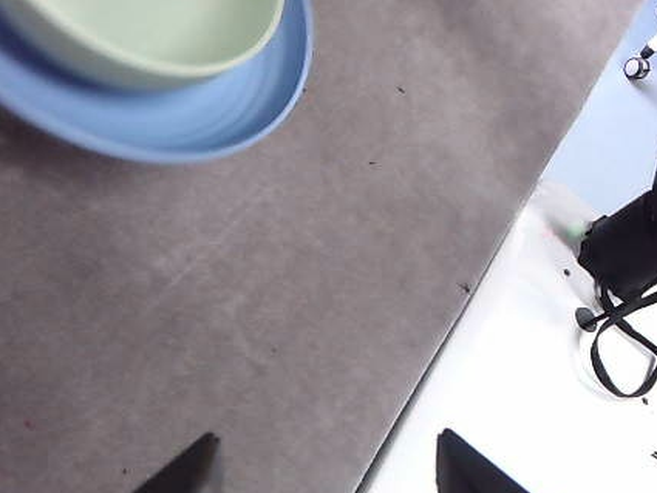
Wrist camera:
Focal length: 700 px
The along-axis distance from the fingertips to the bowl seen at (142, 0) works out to 36.1 cm.
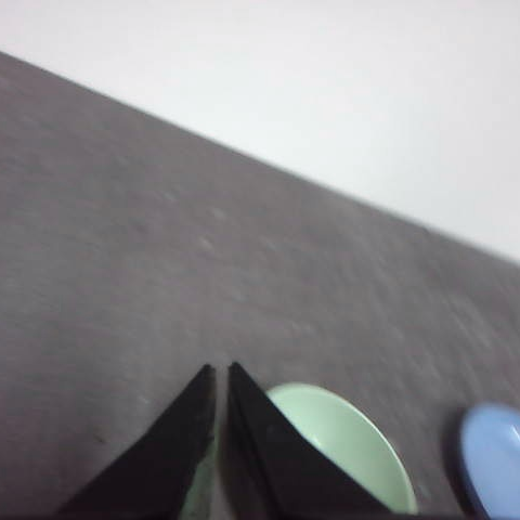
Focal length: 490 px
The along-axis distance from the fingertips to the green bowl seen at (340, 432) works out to 22.1 cm.
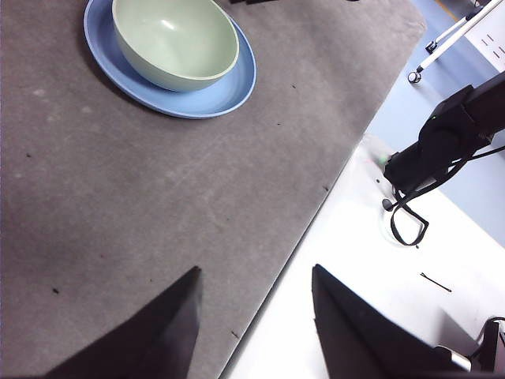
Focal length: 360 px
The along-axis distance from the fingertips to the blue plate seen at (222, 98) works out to 34.9 cm.
